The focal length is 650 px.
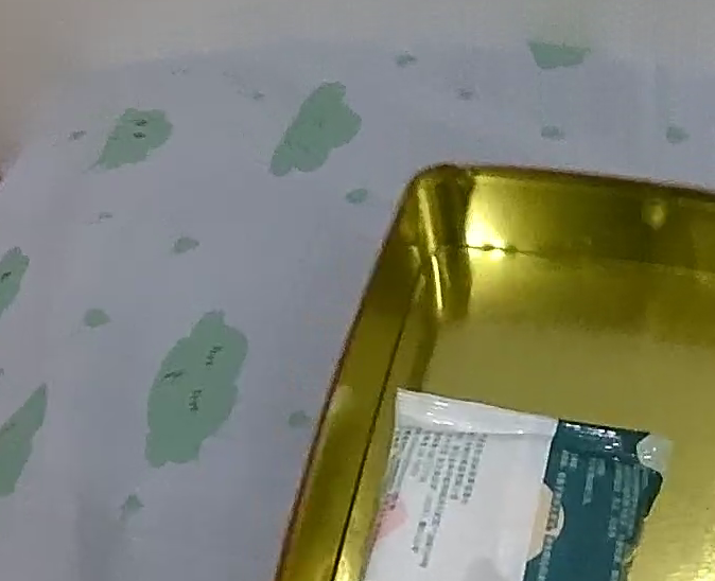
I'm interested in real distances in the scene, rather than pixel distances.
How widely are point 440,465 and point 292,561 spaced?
5.7cm

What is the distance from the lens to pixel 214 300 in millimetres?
292

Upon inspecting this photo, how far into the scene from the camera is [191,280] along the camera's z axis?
0.303 meters

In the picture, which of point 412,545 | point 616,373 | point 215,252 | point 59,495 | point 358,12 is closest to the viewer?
point 412,545

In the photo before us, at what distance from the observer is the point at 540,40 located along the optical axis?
35.6 centimetres

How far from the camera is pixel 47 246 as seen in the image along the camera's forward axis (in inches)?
14.00

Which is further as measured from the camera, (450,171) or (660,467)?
(450,171)

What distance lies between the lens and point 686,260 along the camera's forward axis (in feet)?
0.755

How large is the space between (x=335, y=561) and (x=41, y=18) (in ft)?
1.598

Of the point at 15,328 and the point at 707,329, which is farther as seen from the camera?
the point at 15,328

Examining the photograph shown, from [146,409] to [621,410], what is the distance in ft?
0.620

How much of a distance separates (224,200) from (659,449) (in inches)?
9.42

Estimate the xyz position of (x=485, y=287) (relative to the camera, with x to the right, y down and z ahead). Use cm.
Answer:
(5.1, -0.1, 25.9)

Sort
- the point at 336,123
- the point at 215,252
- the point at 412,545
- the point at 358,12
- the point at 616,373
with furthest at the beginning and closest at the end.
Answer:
the point at 358,12
the point at 336,123
the point at 215,252
the point at 616,373
the point at 412,545

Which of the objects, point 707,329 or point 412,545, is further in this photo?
point 707,329

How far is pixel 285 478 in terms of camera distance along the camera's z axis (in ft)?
0.750

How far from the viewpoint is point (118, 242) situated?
1.099 ft

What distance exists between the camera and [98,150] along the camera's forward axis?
40.2 centimetres

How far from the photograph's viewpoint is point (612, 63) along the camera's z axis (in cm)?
33.3

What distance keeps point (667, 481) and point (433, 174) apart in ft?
0.452

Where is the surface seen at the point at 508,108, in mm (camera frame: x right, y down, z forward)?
(74, -96, 325)

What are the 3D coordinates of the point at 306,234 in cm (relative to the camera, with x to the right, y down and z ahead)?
(-2.4, -2.6, 30.3)
